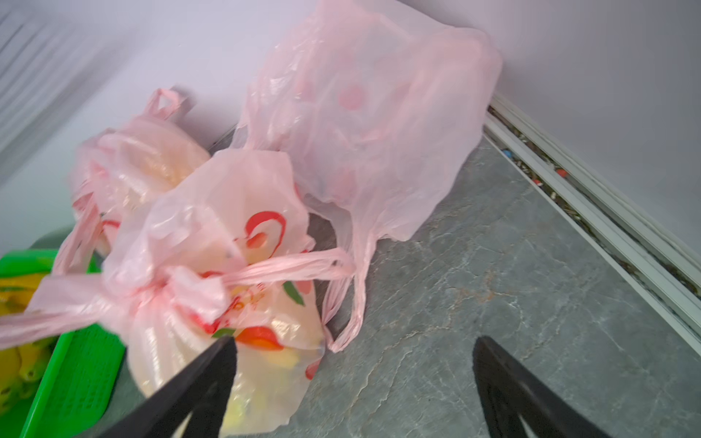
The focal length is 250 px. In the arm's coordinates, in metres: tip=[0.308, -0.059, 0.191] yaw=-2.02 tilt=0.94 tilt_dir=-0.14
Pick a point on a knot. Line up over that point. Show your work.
Knot: at (177, 291)
Where the gripper would land: (421, 338)
Offset right in the image: about -0.148 m
Offset up in the image: about 0.031 m
Image right, in the arm's axes = (cos(yaw), sin(yaw)) = (cos(-2.02), sin(-2.02)) = (-0.434, -0.901)
Image up, in the arm's axes = (-sin(yaw), cos(yaw)) = (0.901, -0.434)
Move = offset right * image right + offset up * image up = -0.148 * (-0.434, -0.901) + 0.031 * (0.901, -0.434) = (0.092, 0.120) m
New position = tip + move = (0.308, -0.059) + (0.092, 0.120) = (0.400, 0.061) m
Distance to move = sqrt(0.092^2 + 0.120^2) = 0.151 m
Already lined up (within 0.02 m)? 0.151 >= 0.02, so no
